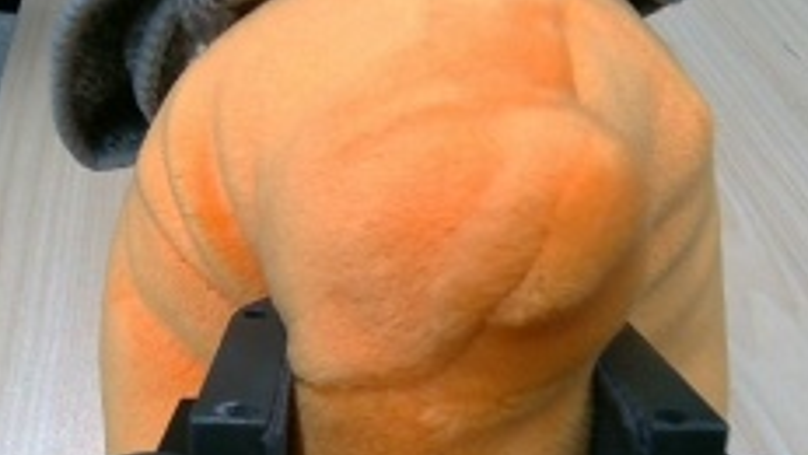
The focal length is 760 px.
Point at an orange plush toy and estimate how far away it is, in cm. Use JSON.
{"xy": [379, 68], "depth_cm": 8.1}
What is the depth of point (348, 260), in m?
0.073
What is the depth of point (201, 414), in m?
0.073
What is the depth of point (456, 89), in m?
0.078
